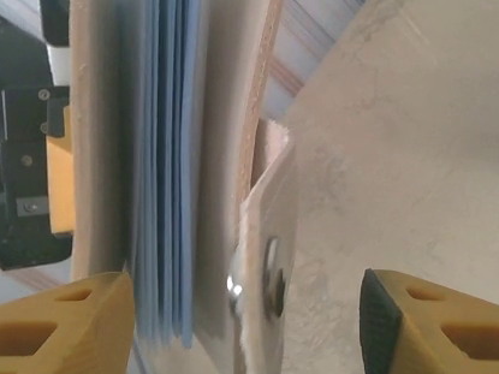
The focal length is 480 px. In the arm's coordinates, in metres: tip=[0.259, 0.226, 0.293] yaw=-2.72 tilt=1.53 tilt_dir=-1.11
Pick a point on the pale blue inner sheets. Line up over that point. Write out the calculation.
Pale blue inner sheets: at (165, 137)
Going straight down, the gripper lands at: (249, 293)
Gap right in the image ≈ 0.005 m, after correcting for the viewing angle (in raw pixels, the point is left of the landing spot)
Gap up in the image ≈ 0.018 m
Image right, in the arm's axes = (cos(yaw), sin(yaw)) = (cos(-2.72), sin(-2.72)) = (-0.912, -0.409)
Image up, in the arm's axes = (-sin(yaw), cos(yaw)) = (0.409, -0.912)
Move = gap right × image right + gap up × image up = 0.005 × (-0.912, -0.409) + 0.018 × (0.409, -0.912) = (0.003, -0.018) m
Goal = tip + move = (0.259, 0.226) + (0.003, -0.018) = (0.262, 0.208) m
Distance to move = √(0.003² + (-0.018)²) = 0.018 m
Lined up to begin with (within 0.02 m)? 0.018 < 0.02, so yes
